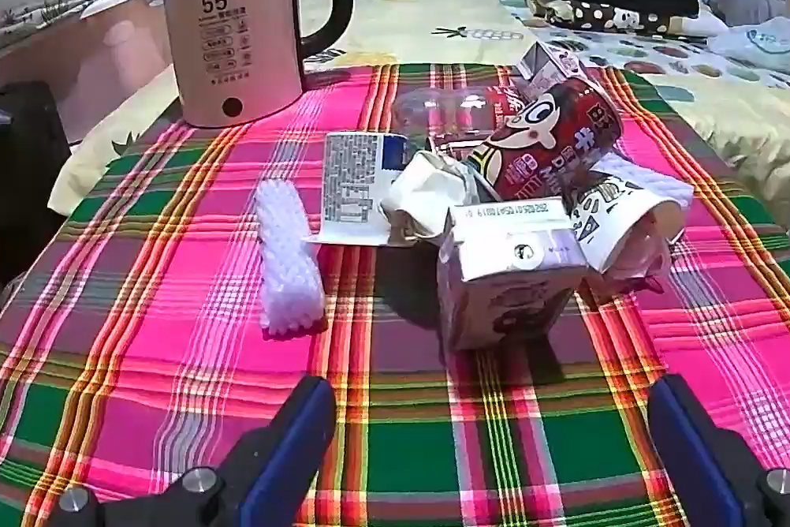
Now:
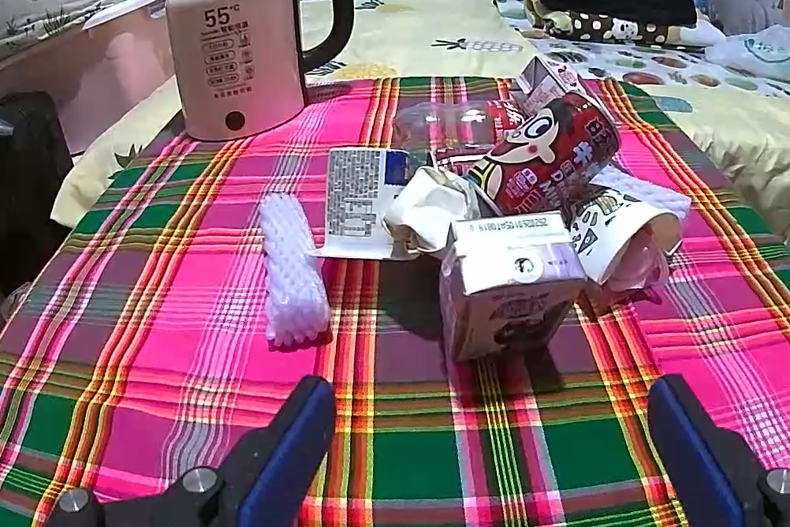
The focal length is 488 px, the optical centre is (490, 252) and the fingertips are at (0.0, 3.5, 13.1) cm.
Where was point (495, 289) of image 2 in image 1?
[494, 276]
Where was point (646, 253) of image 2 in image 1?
[648, 242]
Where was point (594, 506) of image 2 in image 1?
[594, 500]
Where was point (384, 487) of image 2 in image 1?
[379, 480]
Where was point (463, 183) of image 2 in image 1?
[461, 168]
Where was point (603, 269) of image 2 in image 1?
[604, 257]
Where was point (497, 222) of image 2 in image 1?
[497, 208]
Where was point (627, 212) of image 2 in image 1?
[629, 200]
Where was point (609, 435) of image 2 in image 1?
[609, 427]
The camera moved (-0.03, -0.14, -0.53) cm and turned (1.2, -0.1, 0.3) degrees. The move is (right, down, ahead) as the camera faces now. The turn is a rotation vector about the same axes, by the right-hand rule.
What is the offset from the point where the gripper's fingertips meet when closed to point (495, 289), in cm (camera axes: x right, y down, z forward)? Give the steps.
Same point in image 1: (494, 276)
Lens distortion: small
With the camera's turn undone = (494, 276) rotated by (-1.2, 0.1, -0.3) degrees = (495, 286)
Shift in y = 286 - 289 = -3 px, too small to triangulate
Estimated depth ≈ 18.3 cm
Right of the camera = (x - centre x) × depth / focal length = (495 - 490) × 18.3 / 488 = 0.2 cm
Down from the camera = (y - centre y) × depth / focal length = (289 - 252) × 18.3 / 488 = 1.4 cm
From the fingertips = (right, down, depth) - fingertips = (0.2, 1.4, 18.3) - (0.0, 3.5, 13.1) = (0.2, -2.1, 5.2) cm
Is that point where the fingertips would close? no
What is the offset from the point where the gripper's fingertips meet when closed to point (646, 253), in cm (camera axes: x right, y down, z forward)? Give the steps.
Same point in image 1: (648, 242)
Lens distortion: small
With the camera's turn undone = (648, 242) rotated by (-1.2, 0.1, -0.3) degrees = (649, 251)
Shift in x = 649 - 646 = 3 px, too small to triangulate
Estimated depth ≈ 26.0 cm
Right of the camera ≈ 8.6 cm
Down from the camera ≈ 0.1 cm
From the fingertips = (right, down, depth) - fingertips = (8.6, 0.1, 26.0) - (0.0, 3.5, 13.1) = (8.6, -3.4, 12.9) cm
Is that point where the fingertips would close? no
